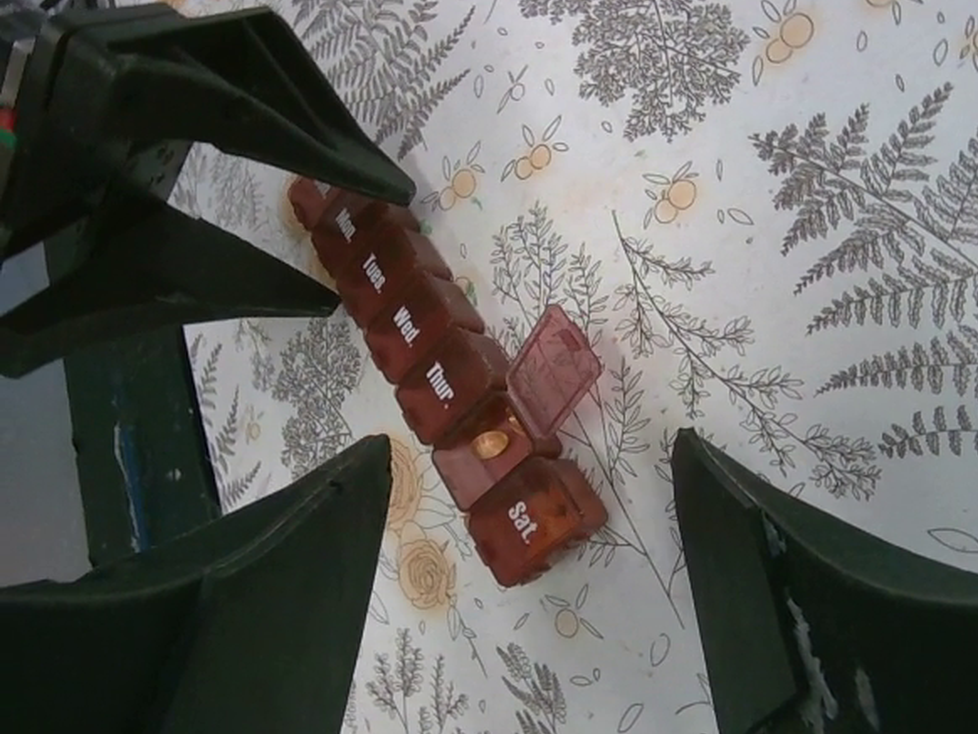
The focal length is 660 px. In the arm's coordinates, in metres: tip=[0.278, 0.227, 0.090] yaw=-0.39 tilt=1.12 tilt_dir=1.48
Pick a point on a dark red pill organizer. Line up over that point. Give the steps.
Dark red pill organizer: pixel (491, 412)
Spot straight below the gripper: (656, 457)
Gap right in the image ≈ -0.053 m
Gap up in the image ≈ 0.015 m
Image right, in the arm's axes = (cos(yaw), sin(yaw)) = (cos(-0.39), sin(-0.39)) = (0.925, -0.380)
Image up, in the arm's axes = (-sin(yaw), cos(yaw)) = (0.380, 0.925)
Move = gap right × image right + gap up × image up = -0.053 × (0.925, -0.380) + 0.015 × (0.380, 0.925) = (-0.043, 0.034) m
Goal = tip + move = (0.278, 0.227) + (-0.043, 0.034) = (0.235, 0.261) m
Length of the move = √((-0.043)² + 0.034²) = 0.055 m
Lined up before moving (within 0.02 m)? 0.055 ≥ 0.02, so no
